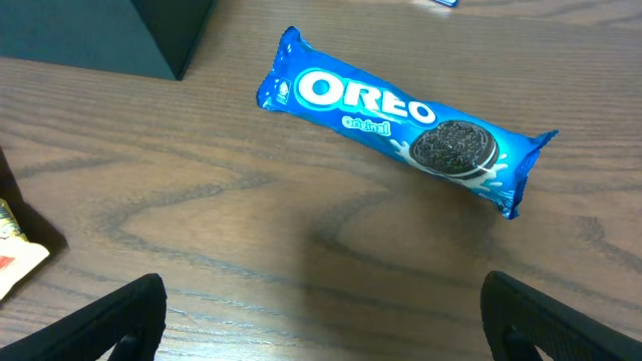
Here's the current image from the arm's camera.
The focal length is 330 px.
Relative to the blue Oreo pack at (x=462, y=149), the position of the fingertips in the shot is lower.
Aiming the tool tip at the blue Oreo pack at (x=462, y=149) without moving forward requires 82 mm right and 9 mm up.
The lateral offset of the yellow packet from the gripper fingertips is 171 mm left.
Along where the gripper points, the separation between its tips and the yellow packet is 78 mm.
